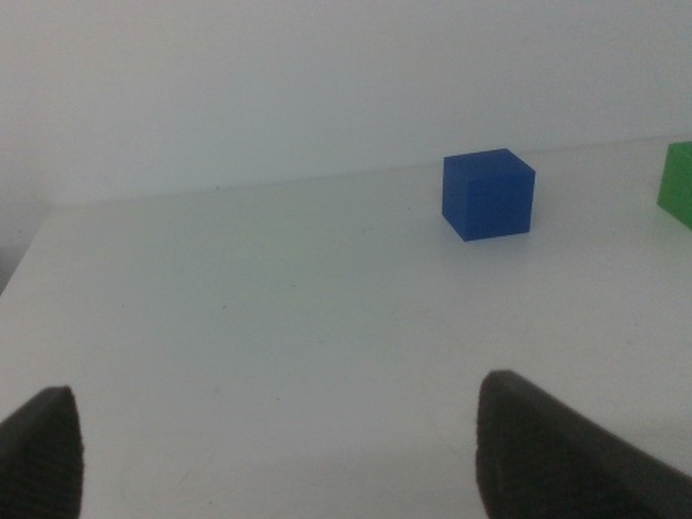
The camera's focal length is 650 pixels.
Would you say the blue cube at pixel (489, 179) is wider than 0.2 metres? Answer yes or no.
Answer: no
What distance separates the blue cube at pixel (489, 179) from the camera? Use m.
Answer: Around 0.481 metres.
